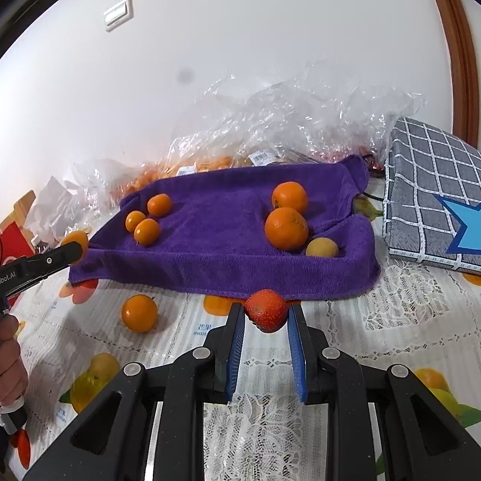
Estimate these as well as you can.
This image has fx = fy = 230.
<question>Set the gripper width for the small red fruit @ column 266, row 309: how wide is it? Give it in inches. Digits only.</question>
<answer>0.9</answer>
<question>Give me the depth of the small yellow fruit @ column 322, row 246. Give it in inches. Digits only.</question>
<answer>7.2</answer>
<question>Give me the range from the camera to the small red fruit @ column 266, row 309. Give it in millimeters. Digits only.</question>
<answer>111</answer>
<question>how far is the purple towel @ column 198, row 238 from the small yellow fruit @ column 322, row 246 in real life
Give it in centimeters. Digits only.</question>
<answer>14.7</answer>
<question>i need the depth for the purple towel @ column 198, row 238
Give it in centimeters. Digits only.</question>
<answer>26.0</answer>
